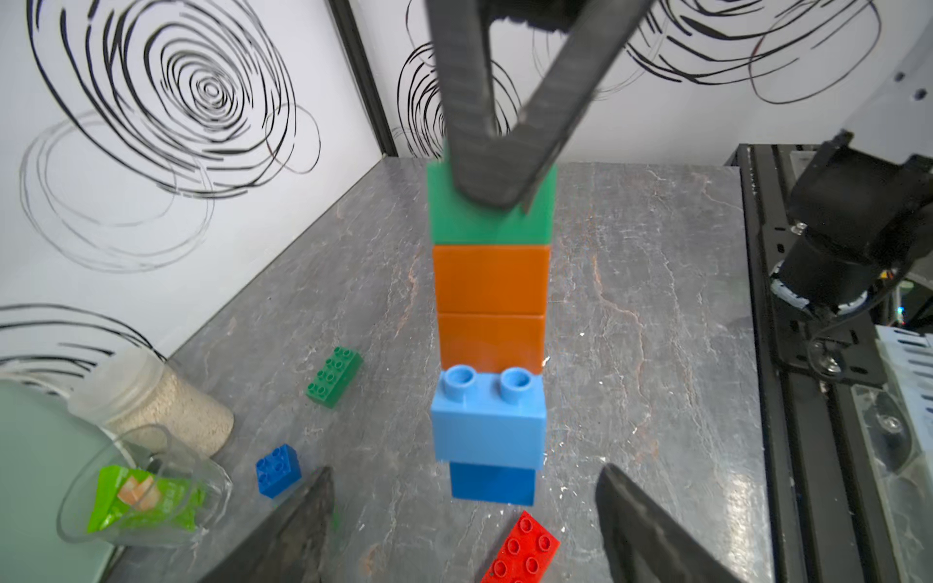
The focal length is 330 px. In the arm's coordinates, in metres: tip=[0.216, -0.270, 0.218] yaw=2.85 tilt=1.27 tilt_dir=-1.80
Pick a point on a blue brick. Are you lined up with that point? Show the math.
Blue brick: pixel (487, 409)
Where the gripper would land if lowered straight down: (463, 479)
Gap right in the picture ~ 0.011 m
Gap up in the picture ~ 0.009 m
Picture right, in the arm's axes = (cos(yaw), sin(yaw)) = (cos(2.85), sin(2.85)) = (-0.958, 0.287)
Picture up, in the arm's axes = (-sin(yaw), cos(yaw)) = (-0.287, -0.958)
Move = gap right * picture right + gap up * picture up = 0.011 * (-0.958, 0.287) + 0.009 * (-0.287, -0.958) = (-0.013, -0.005) m
Target = tip + move = (0.216, -0.270) + (-0.013, -0.005) = (0.203, -0.275) m
Distance to move = sqrt((-0.013)**2 + (-0.005)**2) = 0.014 m
Lined up (within 0.02 m)? 0.014 < 0.02, so yes
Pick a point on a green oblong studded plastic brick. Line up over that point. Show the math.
Green oblong studded plastic brick: pixel (335, 375)
Where the gripper would land if lowered straight down: (463, 479)
Gap right in the picture ~ -0.188 m
Gap up in the picture ~ 0.177 m
Picture right, in the arm's axes = (cos(yaw), sin(yaw)) = (cos(2.85), sin(2.85)) = (-0.958, 0.287)
Picture up, in the arm's axes = (-sin(yaw), cos(yaw)) = (-0.287, -0.958)
Move = gap right * picture right + gap up * picture up = -0.188 * (-0.958, 0.287) + 0.177 * (-0.287, -0.958) = (0.129, -0.224) m
Target = tip + move = (0.216, -0.270) + (0.129, -0.224) = (0.345, -0.494) m
Distance to move = sqrt(0.129**2 + (-0.224)**2) = 0.258 m
Already lined up (within 0.02 m)? 0.258 >= 0.02, so no
